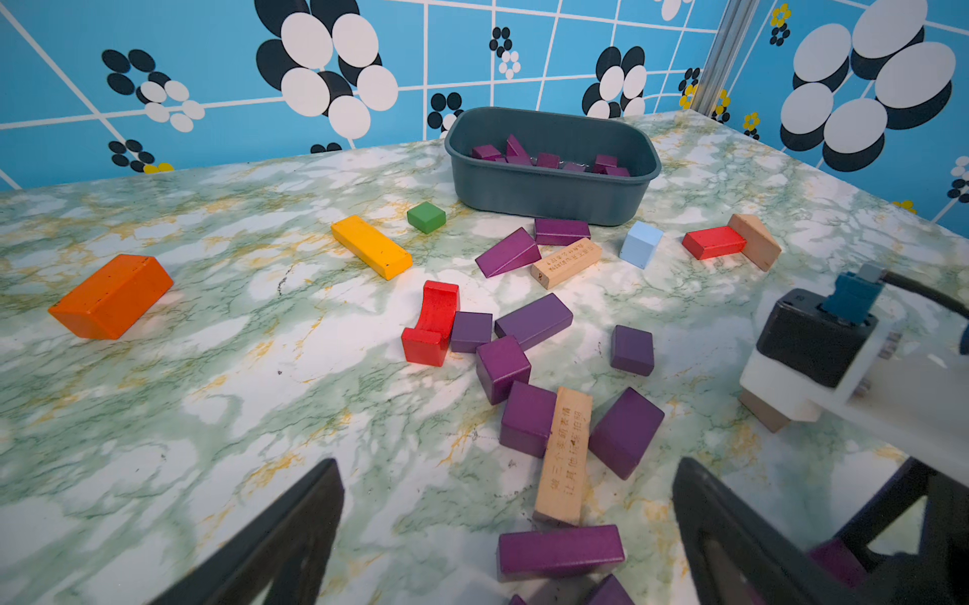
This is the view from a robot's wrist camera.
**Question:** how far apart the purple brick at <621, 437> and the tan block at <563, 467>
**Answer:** 1.6 in

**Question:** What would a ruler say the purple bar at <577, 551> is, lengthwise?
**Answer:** 2.4 in

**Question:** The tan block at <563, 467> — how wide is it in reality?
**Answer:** 1.0 in

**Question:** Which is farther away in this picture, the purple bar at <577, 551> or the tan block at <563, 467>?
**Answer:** the tan block

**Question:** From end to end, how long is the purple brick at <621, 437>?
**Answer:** 2.1 in

